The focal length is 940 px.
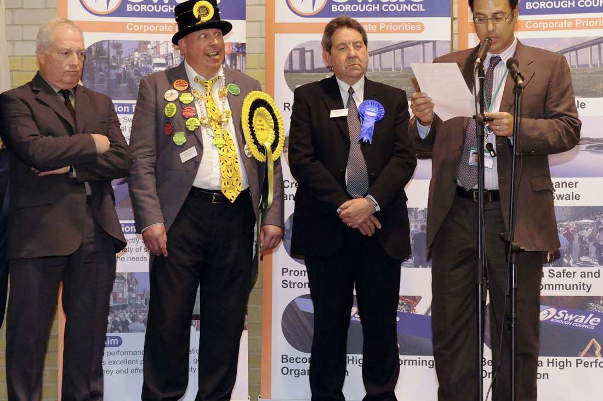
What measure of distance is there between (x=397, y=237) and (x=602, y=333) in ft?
4.39

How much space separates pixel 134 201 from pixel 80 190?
0.26m

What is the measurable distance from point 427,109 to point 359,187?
0.94 m

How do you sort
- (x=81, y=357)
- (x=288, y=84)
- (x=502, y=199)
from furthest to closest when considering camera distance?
(x=288, y=84)
(x=81, y=357)
(x=502, y=199)

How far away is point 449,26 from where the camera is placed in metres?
5.10

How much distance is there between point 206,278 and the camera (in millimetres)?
4628

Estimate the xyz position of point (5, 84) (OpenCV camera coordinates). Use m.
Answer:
(-1.72, -0.67, 5.57)

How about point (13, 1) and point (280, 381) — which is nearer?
point (280, 381)

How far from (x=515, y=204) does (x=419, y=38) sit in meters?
1.89

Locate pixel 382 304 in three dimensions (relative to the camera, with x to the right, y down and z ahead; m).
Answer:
(0.39, 0.50, 4.54)

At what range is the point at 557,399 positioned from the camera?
4.94m

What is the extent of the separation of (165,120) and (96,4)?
1.02 metres

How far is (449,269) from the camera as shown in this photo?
3859 millimetres

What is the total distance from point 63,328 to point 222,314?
88 centimetres

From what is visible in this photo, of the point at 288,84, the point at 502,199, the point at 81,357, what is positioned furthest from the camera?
the point at 288,84

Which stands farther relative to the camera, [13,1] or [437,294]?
[13,1]

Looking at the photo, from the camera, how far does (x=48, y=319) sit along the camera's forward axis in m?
4.44

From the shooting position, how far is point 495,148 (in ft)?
12.6

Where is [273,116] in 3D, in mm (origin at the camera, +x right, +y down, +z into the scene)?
(-140, -420, 4712)

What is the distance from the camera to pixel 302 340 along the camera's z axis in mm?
5195

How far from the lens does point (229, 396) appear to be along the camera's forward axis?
4656mm

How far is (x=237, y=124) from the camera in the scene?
4626mm

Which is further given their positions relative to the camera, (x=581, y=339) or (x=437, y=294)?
(x=581, y=339)
